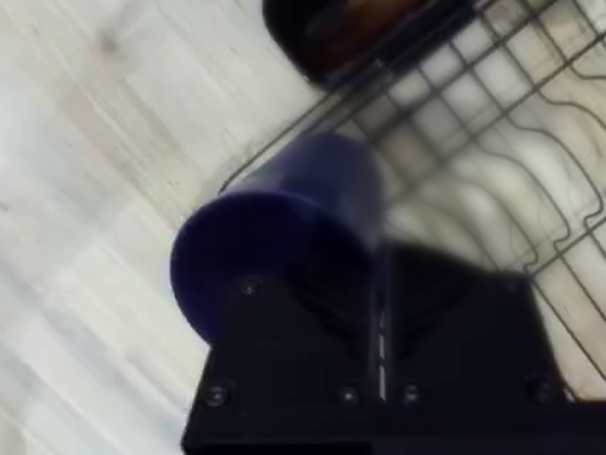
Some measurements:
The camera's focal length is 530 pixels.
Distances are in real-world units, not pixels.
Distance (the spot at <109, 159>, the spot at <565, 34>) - 328mm
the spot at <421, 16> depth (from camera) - 247mm
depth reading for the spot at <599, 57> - 352mm
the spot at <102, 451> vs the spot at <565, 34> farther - The spot at <102, 451>
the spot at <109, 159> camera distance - 380mm
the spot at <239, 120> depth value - 371mm
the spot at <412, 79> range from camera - 361mm
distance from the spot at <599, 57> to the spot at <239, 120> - 258mm
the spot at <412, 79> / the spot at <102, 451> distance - 362mm
